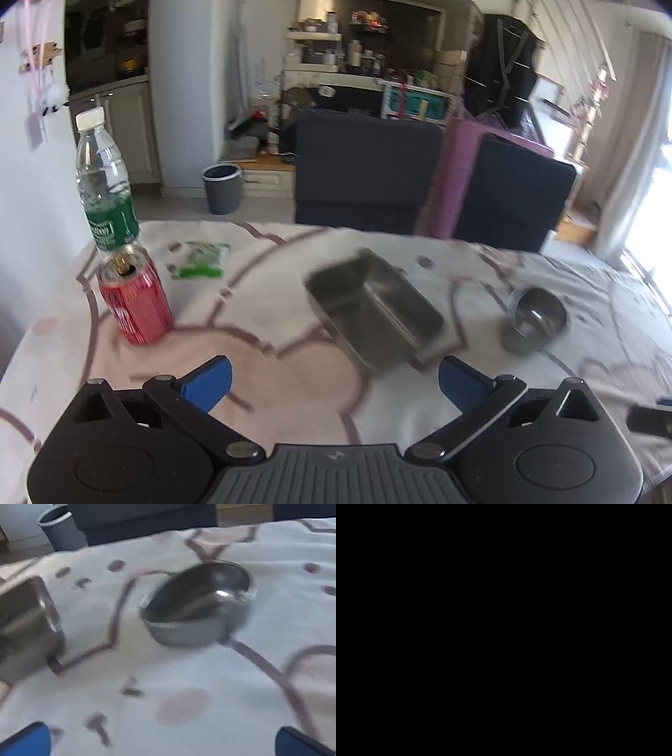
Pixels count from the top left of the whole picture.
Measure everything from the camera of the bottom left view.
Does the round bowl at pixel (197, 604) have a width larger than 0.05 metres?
yes
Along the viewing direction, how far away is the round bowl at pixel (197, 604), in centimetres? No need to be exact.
37
